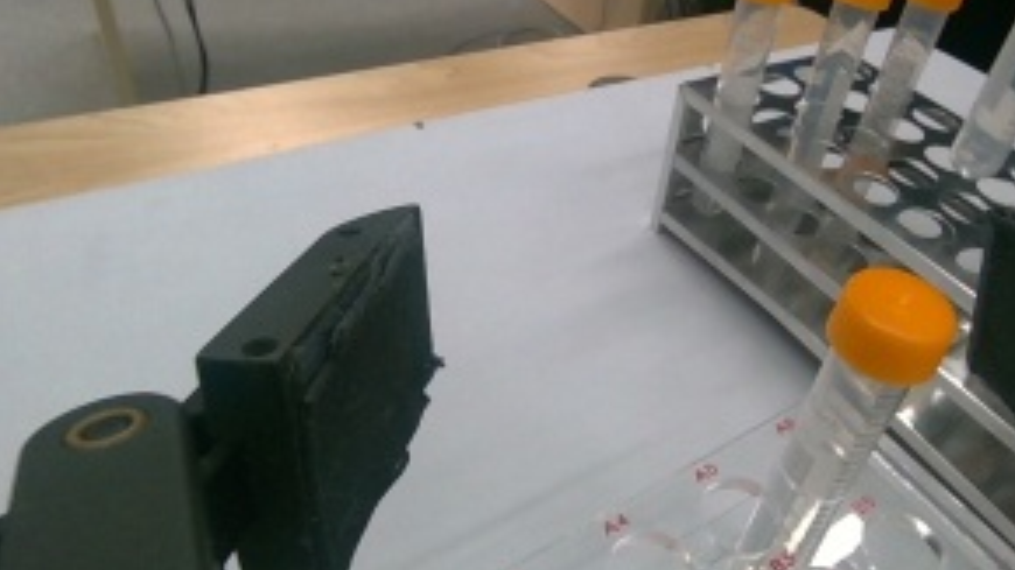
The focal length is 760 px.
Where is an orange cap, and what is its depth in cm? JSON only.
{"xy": [894, 319], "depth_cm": 13.4}
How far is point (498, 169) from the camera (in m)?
0.368
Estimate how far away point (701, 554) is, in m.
0.149
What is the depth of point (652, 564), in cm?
14.6
